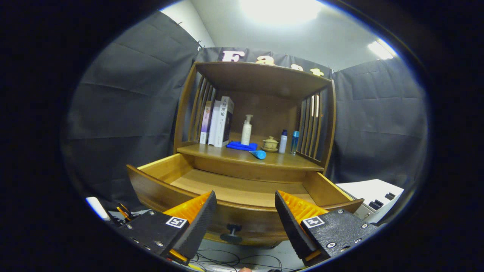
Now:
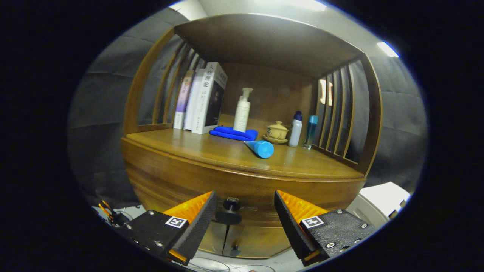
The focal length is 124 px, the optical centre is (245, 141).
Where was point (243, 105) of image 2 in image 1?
[247, 126]
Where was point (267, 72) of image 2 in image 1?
[263, 98]
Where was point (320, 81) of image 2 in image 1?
[302, 103]
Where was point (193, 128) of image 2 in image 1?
[215, 143]
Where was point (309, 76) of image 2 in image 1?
[294, 100]
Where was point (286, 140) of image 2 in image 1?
[277, 149]
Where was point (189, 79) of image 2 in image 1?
[209, 108]
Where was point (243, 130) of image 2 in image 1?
[247, 143]
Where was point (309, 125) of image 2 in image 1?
[293, 138]
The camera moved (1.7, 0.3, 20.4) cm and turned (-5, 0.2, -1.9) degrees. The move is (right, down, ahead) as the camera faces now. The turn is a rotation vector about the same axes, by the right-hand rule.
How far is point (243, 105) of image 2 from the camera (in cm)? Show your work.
In image 1: (247, 126)
Lens distortion: too large to triangulate
Estimated depth ~ 38.4 cm
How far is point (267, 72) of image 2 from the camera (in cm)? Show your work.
In image 1: (263, 98)
Lens distortion: too large to triangulate
Estimated depth ~ 44.8 cm
